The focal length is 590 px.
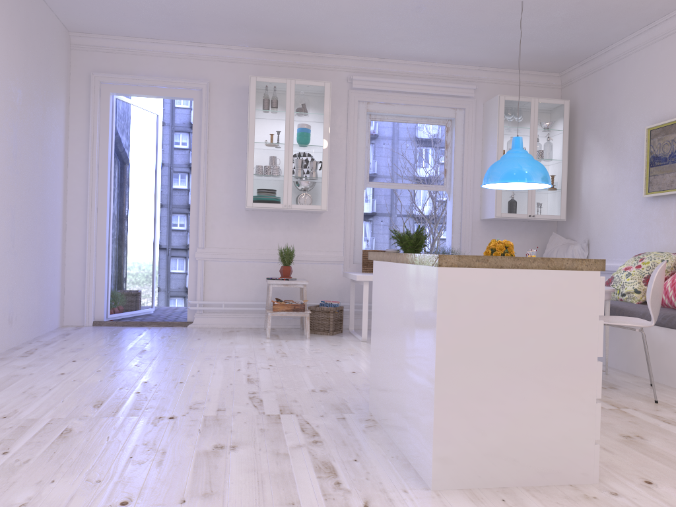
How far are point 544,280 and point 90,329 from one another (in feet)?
15.9

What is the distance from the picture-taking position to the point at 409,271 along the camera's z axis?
7.98ft

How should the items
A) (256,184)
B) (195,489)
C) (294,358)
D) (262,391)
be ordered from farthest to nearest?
1. (256,184)
2. (294,358)
3. (262,391)
4. (195,489)

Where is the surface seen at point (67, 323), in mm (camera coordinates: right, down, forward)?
(-2729, 710, 5909)

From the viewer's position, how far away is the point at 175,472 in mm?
2185

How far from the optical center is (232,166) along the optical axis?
616 centimetres

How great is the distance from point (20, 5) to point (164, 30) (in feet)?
4.58

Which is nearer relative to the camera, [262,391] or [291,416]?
[291,416]

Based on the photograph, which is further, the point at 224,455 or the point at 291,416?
the point at 291,416

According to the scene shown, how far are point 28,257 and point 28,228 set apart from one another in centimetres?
24

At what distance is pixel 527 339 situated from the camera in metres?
2.14

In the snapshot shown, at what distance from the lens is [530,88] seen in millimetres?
6695

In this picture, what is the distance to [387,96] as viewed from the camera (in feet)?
21.0

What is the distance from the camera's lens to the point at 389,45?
5.92 meters

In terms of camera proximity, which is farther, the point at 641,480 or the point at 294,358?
the point at 294,358

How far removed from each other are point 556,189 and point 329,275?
2.63m

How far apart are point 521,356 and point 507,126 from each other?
181 inches

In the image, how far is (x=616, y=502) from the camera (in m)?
2.03

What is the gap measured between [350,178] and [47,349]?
11.1 feet

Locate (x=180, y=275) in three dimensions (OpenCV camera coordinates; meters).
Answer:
(-2.51, 0.35, 9.33)

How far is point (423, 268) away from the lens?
7.38 ft

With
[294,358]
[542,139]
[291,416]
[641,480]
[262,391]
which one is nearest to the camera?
[641,480]

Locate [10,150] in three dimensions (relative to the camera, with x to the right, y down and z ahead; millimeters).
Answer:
(-2484, -780, 4446)
